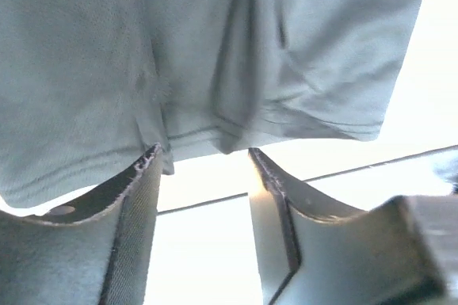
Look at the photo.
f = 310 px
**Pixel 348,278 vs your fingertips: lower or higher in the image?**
lower

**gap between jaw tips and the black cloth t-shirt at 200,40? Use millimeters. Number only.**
57

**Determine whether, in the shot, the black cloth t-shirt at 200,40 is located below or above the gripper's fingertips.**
above

